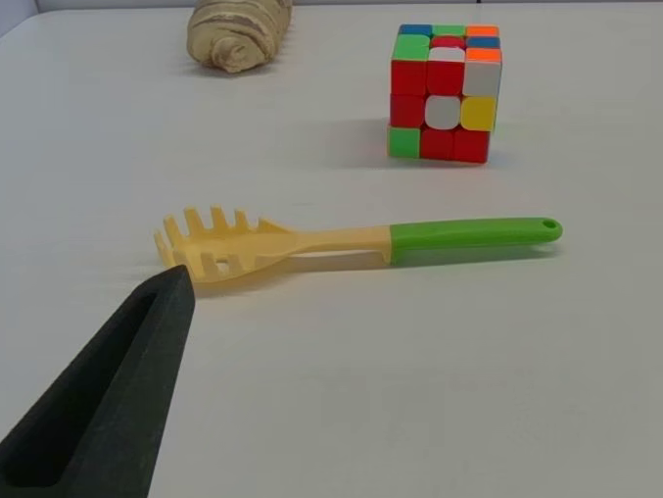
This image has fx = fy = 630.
**Suppose two grippers wait at opposite side edges of the image. Which one, right or left, has the shorter reach to the cube near 449,56?**
right

**Is it true or false that the cube near 449,56 lies on the side of the striped bread-like roll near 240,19 opposite the right?**
false

